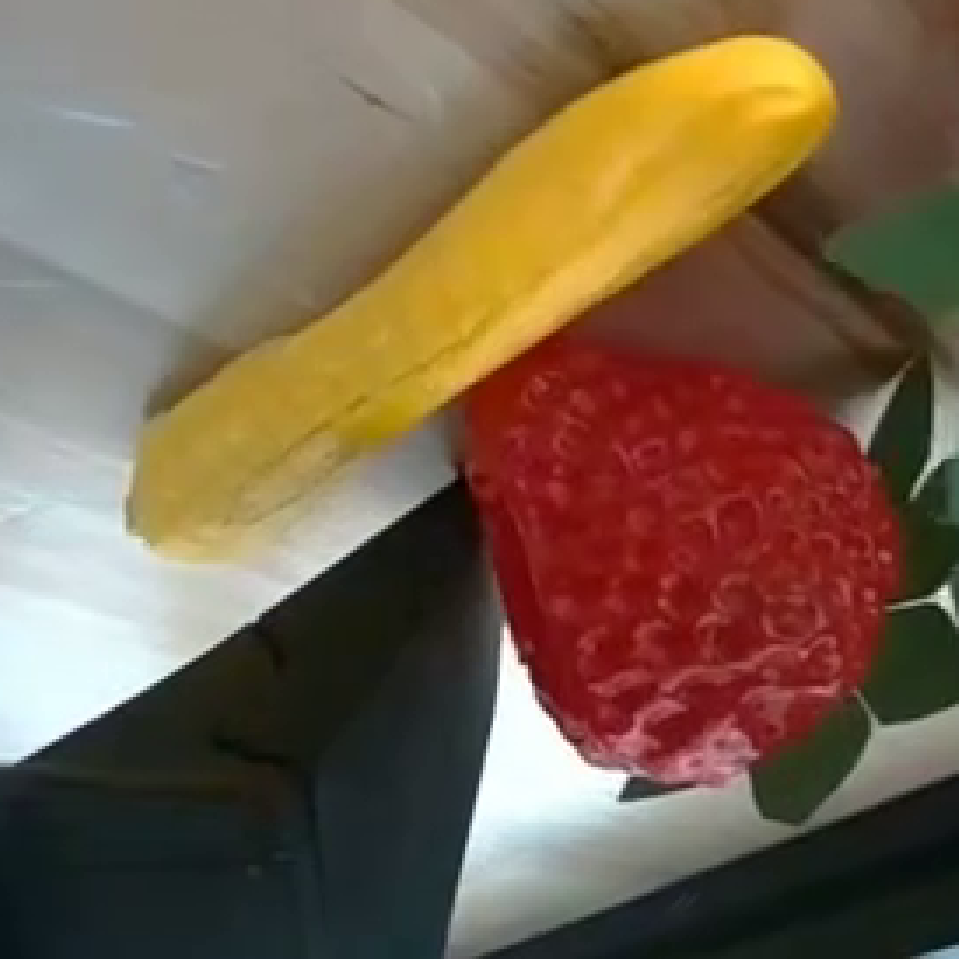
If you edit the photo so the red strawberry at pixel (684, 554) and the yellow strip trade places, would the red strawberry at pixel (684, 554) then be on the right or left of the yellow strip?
left
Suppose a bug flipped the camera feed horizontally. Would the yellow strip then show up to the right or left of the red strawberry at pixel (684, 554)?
right
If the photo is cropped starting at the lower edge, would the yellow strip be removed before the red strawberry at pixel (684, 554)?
no
